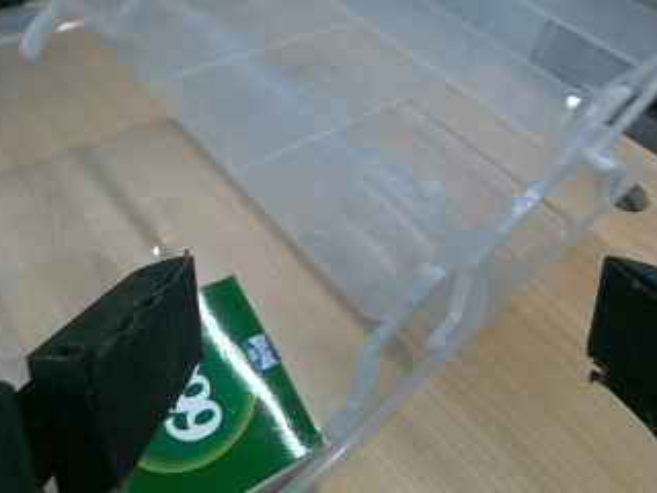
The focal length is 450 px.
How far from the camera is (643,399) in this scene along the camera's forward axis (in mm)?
76

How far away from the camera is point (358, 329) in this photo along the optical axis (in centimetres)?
29.0

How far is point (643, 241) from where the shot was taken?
0.35 metres

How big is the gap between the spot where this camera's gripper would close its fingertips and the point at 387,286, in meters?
0.20

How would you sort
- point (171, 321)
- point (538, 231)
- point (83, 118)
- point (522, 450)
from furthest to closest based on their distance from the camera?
point (83, 118), point (538, 231), point (522, 450), point (171, 321)

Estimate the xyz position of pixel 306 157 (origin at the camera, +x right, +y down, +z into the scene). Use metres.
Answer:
(-0.018, -0.077, 0.387)

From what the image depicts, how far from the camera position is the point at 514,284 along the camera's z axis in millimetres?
316

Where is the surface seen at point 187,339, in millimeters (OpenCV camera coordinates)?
(-27, 18, 89)

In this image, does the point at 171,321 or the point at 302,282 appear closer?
the point at 171,321

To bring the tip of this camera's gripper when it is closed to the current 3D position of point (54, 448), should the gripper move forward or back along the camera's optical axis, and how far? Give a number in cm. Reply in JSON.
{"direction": "back", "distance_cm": 5.0}

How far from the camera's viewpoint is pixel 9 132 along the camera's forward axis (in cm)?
37.9

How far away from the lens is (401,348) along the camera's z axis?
0.926 ft

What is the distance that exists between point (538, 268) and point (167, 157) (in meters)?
0.31

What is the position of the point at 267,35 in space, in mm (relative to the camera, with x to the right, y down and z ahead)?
(-66, -234, 498)

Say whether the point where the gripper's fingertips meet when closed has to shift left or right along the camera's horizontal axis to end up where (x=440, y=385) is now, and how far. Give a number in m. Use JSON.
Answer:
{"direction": "right", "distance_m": 0.053}

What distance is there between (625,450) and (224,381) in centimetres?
23.8

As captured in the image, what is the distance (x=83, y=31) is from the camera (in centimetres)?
47.3

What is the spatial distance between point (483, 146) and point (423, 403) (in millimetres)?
257

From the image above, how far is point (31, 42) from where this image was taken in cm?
44.3

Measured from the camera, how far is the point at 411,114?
1.434 ft

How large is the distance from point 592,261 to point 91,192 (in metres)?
0.39

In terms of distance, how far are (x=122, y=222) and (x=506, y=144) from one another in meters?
0.34

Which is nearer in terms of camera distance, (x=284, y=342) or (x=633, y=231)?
(x=284, y=342)

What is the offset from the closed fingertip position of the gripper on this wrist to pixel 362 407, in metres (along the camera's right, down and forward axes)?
(0.005, 0.088, 0.148)

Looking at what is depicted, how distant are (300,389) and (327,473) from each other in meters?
0.05

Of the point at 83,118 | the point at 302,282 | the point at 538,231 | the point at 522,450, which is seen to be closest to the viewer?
the point at 522,450

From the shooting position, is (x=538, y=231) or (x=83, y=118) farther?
(x=83, y=118)
